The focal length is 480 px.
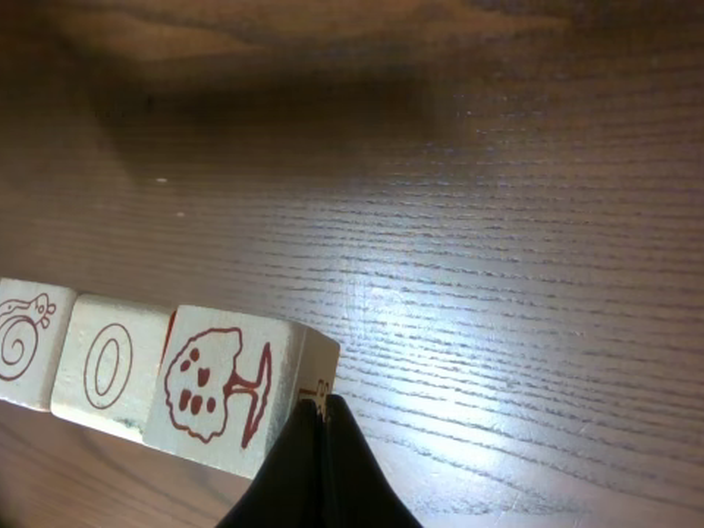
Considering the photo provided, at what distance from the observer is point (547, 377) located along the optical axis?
18.6 centimetres

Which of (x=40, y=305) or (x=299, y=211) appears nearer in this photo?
(x=40, y=305)

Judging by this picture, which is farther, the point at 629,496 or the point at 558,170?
the point at 629,496

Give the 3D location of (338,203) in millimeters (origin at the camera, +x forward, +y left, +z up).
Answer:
(188, 6, 24)

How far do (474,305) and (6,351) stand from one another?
153 millimetres

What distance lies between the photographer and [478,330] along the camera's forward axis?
7.42 inches

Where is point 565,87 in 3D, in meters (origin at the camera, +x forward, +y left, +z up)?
(0.153, -0.066, 0.055)

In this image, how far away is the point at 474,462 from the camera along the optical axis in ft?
0.684

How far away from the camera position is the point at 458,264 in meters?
0.182

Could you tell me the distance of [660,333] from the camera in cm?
16.9

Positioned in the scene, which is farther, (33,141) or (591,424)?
(33,141)

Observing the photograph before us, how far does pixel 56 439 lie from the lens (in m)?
0.306

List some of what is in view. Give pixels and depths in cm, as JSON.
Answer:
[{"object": "tree", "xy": [216, 385], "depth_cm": 9.2}]

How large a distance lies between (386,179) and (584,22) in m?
0.076

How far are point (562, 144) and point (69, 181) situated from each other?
221 millimetres

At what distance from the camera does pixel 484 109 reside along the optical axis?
6.37 inches

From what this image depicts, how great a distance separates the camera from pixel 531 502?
20.6cm

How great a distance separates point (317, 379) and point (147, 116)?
0.528 ft
